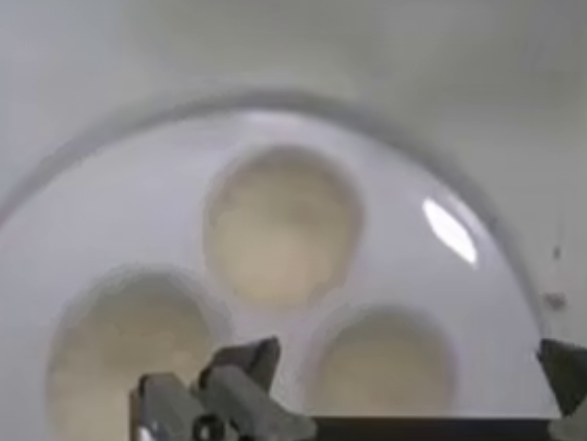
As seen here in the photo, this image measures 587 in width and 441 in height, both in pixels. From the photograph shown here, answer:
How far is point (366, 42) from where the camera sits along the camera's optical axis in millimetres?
419

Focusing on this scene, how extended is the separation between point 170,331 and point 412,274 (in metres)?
0.133

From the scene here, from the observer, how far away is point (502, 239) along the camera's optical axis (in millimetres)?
408

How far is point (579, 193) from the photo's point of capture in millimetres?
423

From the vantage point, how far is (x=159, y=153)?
1.203 feet

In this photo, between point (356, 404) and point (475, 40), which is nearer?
point (356, 404)

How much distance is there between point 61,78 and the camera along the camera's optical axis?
390 mm

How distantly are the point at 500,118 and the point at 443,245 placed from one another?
99mm

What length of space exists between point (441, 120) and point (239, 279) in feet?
0.513

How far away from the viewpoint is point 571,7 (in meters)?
0.444

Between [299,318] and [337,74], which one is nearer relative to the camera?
[299,318]

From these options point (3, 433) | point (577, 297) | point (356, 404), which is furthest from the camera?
point (577, 297)

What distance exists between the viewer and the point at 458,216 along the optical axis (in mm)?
381

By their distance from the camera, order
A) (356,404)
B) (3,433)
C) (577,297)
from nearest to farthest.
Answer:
(3,433) → (356,404) → (577,297)

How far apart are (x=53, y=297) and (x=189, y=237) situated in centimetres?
7.0

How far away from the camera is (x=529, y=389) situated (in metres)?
0.378

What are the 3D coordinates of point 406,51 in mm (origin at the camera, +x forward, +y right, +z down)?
(421, 70, -105)

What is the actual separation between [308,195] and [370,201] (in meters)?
0.035

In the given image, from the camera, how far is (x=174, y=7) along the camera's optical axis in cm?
40.5

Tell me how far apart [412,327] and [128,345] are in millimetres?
150

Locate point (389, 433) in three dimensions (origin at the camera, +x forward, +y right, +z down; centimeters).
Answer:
(15.9, 2.2, 4.9)

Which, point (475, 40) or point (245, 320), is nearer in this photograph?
point (245, 320)

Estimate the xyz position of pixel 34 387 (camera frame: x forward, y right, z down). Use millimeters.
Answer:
(350, -122, 79)
